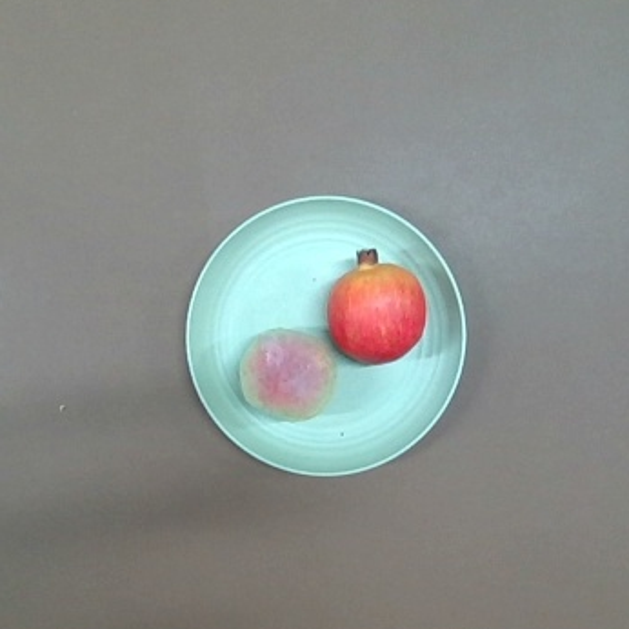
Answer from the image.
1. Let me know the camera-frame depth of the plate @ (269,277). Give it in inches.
22.8
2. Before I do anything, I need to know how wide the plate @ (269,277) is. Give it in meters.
0.227
